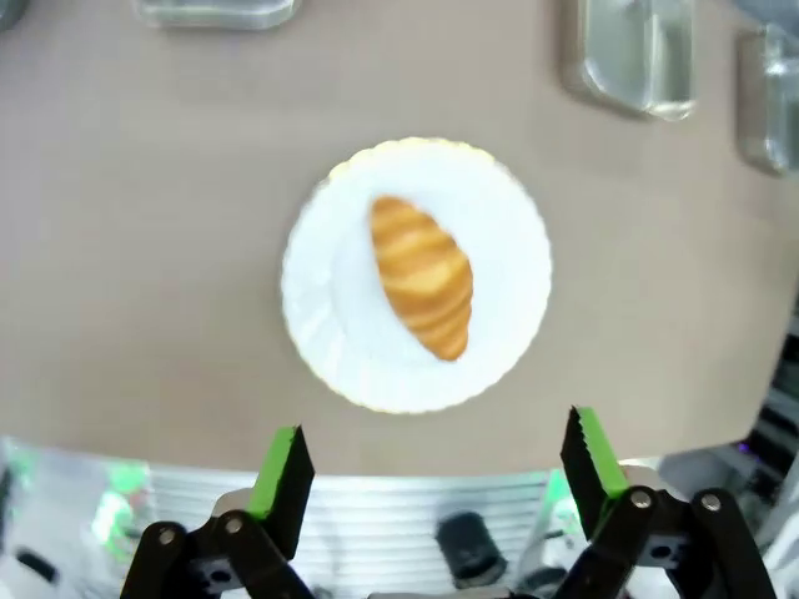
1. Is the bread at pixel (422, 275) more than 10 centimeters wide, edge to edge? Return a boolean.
False
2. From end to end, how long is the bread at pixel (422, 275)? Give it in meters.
Around 0.137 meters
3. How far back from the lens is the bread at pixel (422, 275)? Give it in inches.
Around 12.6 inches
